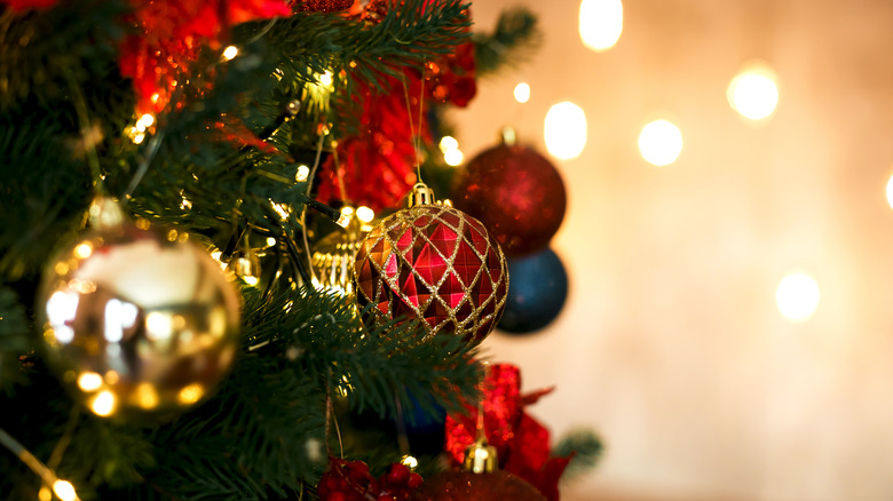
Relative to the camera, the surface at (353,39) sits at a depth of 33.2 centimeters.
Of the surface at (33,143) and the blue ball ornament @ (534,292), the more remote from the camera is the blue ball ornament @ (534,292).
The estimated depth of the surface at (268,343) from the camera is 30.8 centimeters.
The camera is separated from the blurred ornament @ (136,317) by 24.7 centimeters.
